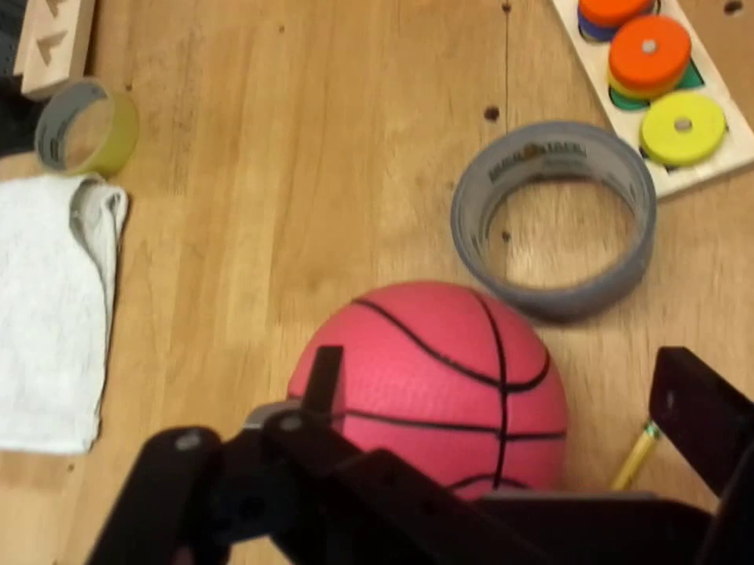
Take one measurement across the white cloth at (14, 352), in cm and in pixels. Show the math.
True size ≈ 20.9 cm
Edge pixels: (1, 450), (38, 177)
Size in the image = √((38 - 1)² + (450 - 177)²) = 275 px
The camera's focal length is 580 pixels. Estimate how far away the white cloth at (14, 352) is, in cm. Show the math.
Depth = focal length × true size / size in the image = 580 × 20.9 / 275 = 44.1 cm
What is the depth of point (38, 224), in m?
0.443
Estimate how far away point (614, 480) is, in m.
0.267
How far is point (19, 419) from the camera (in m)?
0.419
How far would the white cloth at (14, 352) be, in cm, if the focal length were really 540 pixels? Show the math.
Depth = focal length × true size / size in the image = 540 × 20.9 / 275 = 41.0 cm
